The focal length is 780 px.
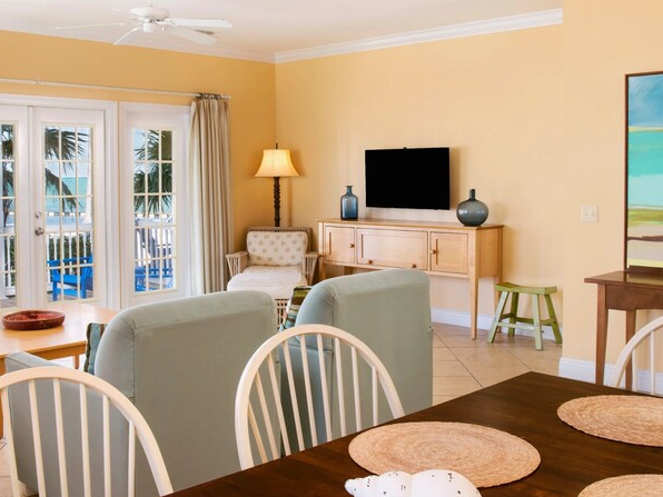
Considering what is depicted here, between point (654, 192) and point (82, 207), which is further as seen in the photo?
point (82, 207)

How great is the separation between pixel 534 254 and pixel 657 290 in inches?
88.8

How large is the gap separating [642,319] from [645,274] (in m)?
0.36

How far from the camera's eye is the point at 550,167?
6432mm

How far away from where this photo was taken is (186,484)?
111 inches

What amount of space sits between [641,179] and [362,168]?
10.3 ft

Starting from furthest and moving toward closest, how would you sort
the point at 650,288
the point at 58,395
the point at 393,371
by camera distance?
the point at 650,288 > the point at 393,371 > the point at 58,395

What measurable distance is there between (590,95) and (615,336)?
1.54 metres

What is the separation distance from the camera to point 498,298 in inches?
266

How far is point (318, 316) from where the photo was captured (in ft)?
10.1

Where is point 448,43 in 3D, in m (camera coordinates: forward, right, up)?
(6.86, 1.01, 1.78)

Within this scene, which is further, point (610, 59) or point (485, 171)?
point (485, 171)

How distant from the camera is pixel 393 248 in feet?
22.8

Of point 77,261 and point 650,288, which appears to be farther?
point 77,261

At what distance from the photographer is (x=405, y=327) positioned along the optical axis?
349cm

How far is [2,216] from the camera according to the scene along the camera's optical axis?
20.4 ft

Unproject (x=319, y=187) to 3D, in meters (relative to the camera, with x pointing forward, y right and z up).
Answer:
(8.01, -0.12, 0.63)

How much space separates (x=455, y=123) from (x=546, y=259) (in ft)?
4.63

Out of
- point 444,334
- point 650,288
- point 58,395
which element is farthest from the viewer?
point 444,334

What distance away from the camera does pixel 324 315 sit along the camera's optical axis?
308cm

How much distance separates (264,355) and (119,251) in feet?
18.1

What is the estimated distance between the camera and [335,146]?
781 centimetres

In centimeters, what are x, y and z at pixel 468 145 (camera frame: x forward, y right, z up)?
(686, 118, 90)
